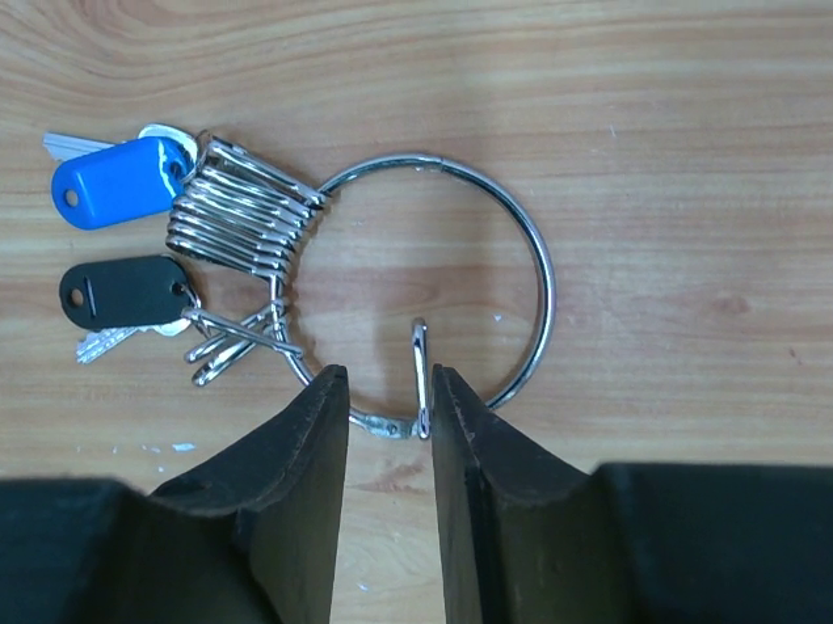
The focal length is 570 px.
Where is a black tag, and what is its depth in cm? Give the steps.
Location: (120, 294)
Opposite edges: (122, 260), (128, 326)
Apparent span = √((128 - 122)² + (326 - 260)²) = 66 px
True span ≈ 2.1 cm
Distance from the camera = focal length · true span / apparent span = 570 · 2.1 / 66 = 18.1 cm
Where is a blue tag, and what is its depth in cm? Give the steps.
Location: (116, 184)
Opposite edges: (112, 147), (132, 219)
Apparent span = √((132 - 112)² + (219 - 147)²) = 75 px
True span ≈ 2.2 cm
Distance from the camera = focal length · true span / apparent span = 570 · 2.2 / 75 = 16.7 cm
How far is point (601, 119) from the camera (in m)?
0.15
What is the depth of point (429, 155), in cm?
15.8
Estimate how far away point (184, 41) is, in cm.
16.2
